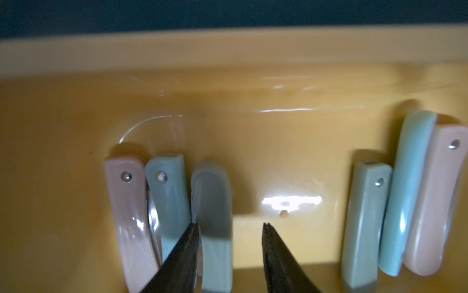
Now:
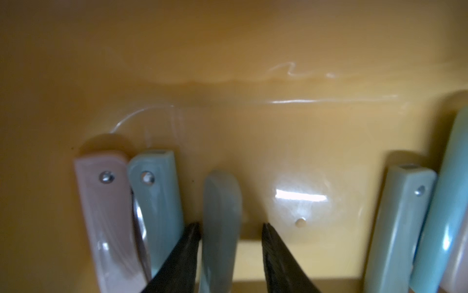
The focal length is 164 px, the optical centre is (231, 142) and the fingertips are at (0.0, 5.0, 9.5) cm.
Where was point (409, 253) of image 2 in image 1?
[376, 237]
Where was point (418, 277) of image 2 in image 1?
[384, 257]
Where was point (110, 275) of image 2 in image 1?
[130, 257]
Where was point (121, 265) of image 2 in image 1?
[139, 250]
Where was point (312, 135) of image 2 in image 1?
[290, 138]
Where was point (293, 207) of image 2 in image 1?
[277, 200]
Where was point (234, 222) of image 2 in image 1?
[228, 215]
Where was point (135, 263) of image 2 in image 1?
[149, 250]
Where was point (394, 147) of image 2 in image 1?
[358, 147]
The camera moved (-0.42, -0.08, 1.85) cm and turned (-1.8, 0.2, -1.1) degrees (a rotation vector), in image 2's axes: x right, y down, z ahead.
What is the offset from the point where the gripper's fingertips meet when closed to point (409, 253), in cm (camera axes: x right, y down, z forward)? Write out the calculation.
Same point in image 1: (376, 237)
Lens distortion: small
Corrected for the turn = (376, 237) rotated by (1.8, -0.2, 1.1) degrees = (371, 233)
Parallax in x = 371 - 409 = -38 px
Pixels from centre = 371 - 231 = 140 px
Depth = (focal length * move right - pixels from centre * move ahead) / parallax = (164 * (-0.42) - 140 * 1.85) / (-38) = (-68.88 - 259) / (-38) = -327.88 / (-38) = 8.6 cm
Right of the camera ≈ 9.4 cm
Down from the camera ≈ 5.5 cm
From the fingertips = (right, down, depth) - fingertips = (9.4, 5.5, 8.6) - (0.0, 5.0, 9.5) = (9.4, 0.5, -0.9) cm
Between the fingers? no
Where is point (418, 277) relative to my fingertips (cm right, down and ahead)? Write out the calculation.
Same point in image 1: (384, 257)
Lens distortion: small
Corrected for the turn = (384, 257) rotated by (1.8, -0.2, 1.1) degrees = (378, 252)
Parallax in x = 378 - 418 = -40 px
Pixels from centre = 378 - 231 = 147 px
Depth = (focal length * move right - pixels from centre * move ahead) / parallax = (164 * (-0.42) - 147 * 1.85) / (-40) = (-68.88 - 271.95) / (-40) = -340.83 / (-40) = 8.5 cm
Right of the camera ≈ 9.8 cm
Down from the camera ≈ 6.6 cm
From the fingertips = (right, down, depth) - fingertips = (9.8, 6.6, 8.5) - (0.0, 5.0, 9.5) = (9.8, 1.6, -1.0) cm
Between the fingers? no
